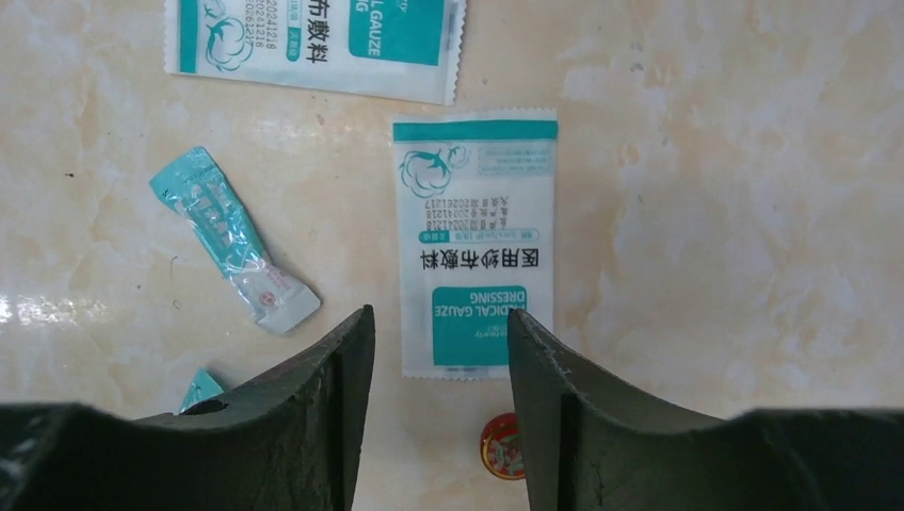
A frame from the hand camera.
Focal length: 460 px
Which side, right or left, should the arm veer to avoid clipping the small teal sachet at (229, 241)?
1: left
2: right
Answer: 2
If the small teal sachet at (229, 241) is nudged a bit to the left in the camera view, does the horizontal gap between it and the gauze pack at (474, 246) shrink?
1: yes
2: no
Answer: 2
